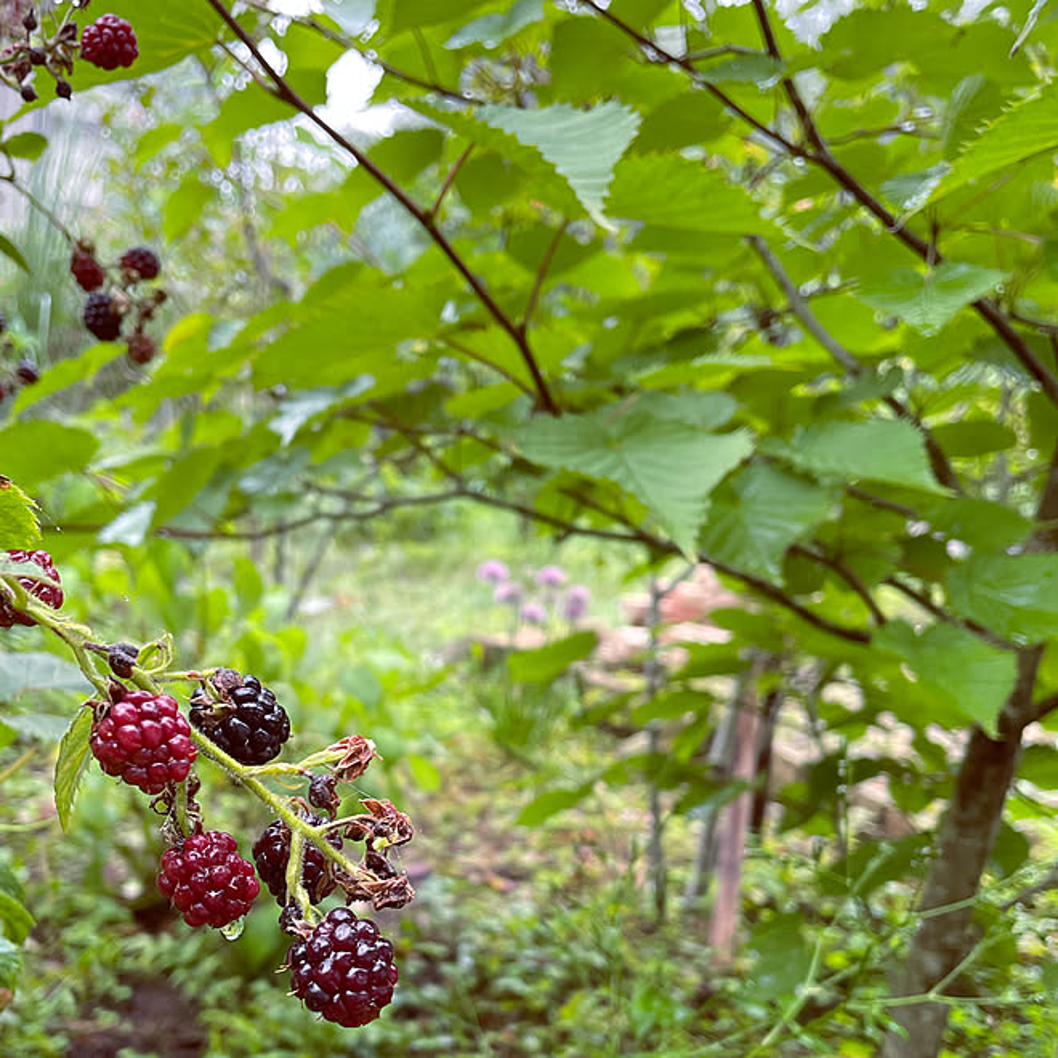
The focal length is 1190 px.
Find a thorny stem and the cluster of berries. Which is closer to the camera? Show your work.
Thorny stem: pixel (196, 734), depth: about 23.9 cm
Cluster of berries: pixel (119, 297), depth: about 41.8 cm
Depths: 23.9 < 41.8
Answer: thorny stem
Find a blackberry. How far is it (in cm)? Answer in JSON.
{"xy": [343, 969], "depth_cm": 25.4}
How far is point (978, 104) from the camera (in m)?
0.413
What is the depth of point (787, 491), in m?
0.471
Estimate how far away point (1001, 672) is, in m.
0.438
